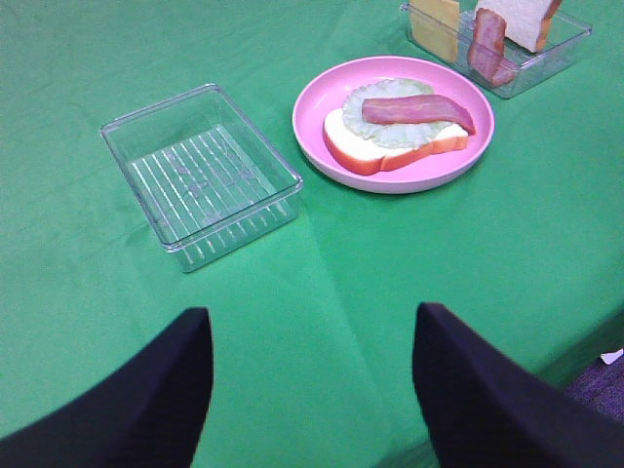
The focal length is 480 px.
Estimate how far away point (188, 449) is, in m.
0.10
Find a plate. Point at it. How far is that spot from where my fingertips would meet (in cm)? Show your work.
Where the fingertips would meet: pixel (309, 339), depth ≈ 12.1 cm
Plate: pixel (326, 93), depth ≈ 56.5 cm
Forward = object depth − fingertip depth = 56.5 − 12.1 = 44.4 cm
Right of the fingertips ≈ 1.9 cm
Down from the fingertips ≈ -17.2 cm
Straight-line distance = √(forward² + right² + down²) = √(44.4² + 1.9² + (-17.2)²) = 47.7 cm
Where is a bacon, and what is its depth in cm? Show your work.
Position in the image: (421, 107)
Edges: (363, 104), (469, 116)
Size in the image = √((469 − 363)² + (116 − 104)²) = 107 px
Physical size ≈ 11.6 cm
Distance from the camera = focal length × physical size / size in the image = 480 × 11.6 / 107 = 52.0 cm
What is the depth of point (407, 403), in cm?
35.0
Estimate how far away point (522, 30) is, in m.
0.62
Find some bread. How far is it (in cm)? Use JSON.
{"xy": [527, 17], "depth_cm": 60.7}
